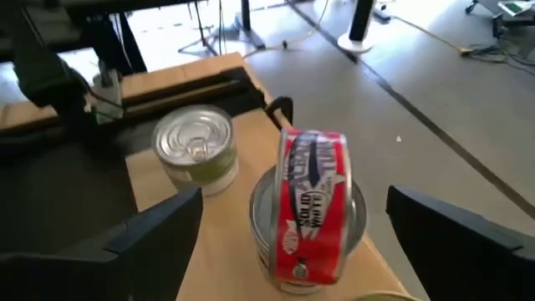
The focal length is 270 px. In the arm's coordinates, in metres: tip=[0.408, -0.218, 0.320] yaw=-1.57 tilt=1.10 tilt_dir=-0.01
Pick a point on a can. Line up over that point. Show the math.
Can: at (194, 146)
Where the gripper would land: (295, 214)
Gap right in the image ≈ -0.089 m
Gap up in the image ≈ 0.133 m
Image right, in the arm's axes = (cos(yaw), sin(yaw)) = (cos(-1.57), sin(-1.57)) = (0.001, -1.000)
Image up, in the arm's axes = (-sin(yaw), cos(yaw)) = (1.000, 0.001)
Move = gap right × image right + gap up × image up = -0.089 × (0.001, -1.000) + 0.133 × (1.000, 0.001) = (0.133, 0.089) m
New position = tip + move = (0.408, -0.218) + (0.133, 0.089) = (0.541, -0.129) m
Distance to move = √(0.133² + 0.089²) = 0.160 m
Lined up before moving (within 0.02 m)? 0.160 ≥ 0.02, so no
